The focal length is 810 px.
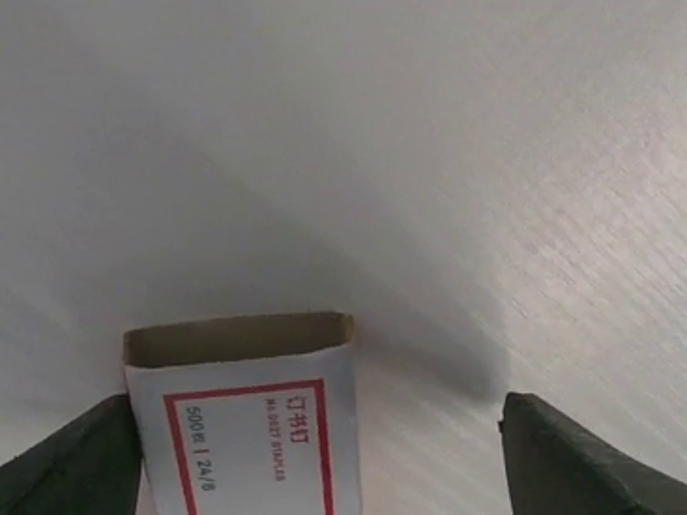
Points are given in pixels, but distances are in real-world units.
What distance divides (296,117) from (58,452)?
0.198ft

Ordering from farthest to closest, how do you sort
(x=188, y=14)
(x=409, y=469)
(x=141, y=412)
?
(x=409, y=469)
(x=141, y=412)
(x=188, y=14)

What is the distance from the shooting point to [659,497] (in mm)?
93

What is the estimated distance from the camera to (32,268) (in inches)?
5.28

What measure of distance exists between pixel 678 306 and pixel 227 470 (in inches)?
3.44

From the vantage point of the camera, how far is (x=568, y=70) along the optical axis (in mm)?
126

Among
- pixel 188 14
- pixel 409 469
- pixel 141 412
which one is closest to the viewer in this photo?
pixel 188 14

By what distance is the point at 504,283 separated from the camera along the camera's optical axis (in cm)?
14.3

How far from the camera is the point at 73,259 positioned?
0.134 meters

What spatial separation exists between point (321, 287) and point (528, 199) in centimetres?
3.8

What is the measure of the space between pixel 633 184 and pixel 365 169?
0.147 feet

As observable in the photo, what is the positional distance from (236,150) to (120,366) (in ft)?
0.152

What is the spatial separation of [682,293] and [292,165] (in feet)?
0.244

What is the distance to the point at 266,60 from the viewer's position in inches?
4.80

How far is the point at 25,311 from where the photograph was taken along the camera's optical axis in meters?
0.138

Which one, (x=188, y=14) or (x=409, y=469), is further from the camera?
(x=409, y=469)

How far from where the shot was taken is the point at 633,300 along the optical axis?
146 mm

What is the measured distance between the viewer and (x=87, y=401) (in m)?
0.147

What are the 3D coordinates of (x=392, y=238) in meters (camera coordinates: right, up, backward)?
(0.008, 0.003, -0.137)

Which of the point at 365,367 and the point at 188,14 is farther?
the point at 365,367

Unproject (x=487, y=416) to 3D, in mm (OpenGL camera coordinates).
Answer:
(28, -31, -157)

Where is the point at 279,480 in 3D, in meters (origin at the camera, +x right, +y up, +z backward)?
(-0.012, -0.041, -0.145)
